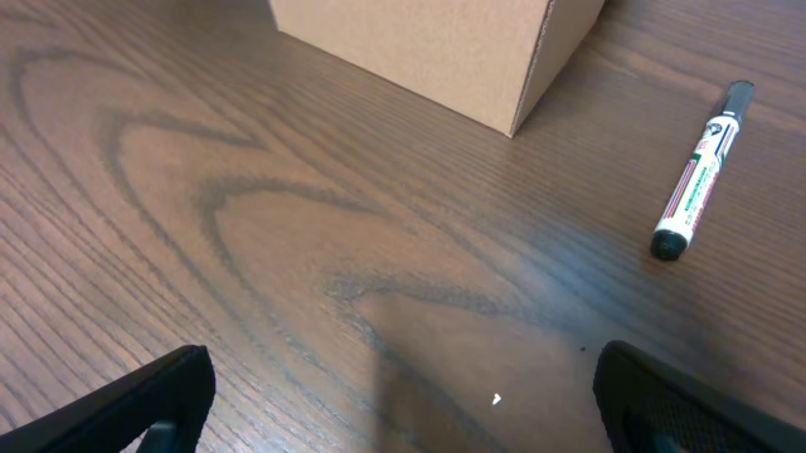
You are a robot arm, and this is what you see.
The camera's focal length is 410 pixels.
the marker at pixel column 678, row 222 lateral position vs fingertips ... right by 13.2 cm
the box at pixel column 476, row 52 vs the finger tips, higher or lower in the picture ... higher
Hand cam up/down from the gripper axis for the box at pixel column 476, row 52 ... up
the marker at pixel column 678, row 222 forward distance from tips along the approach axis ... 10.5 cm
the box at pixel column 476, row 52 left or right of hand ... right
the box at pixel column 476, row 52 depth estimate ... 20.8 cm
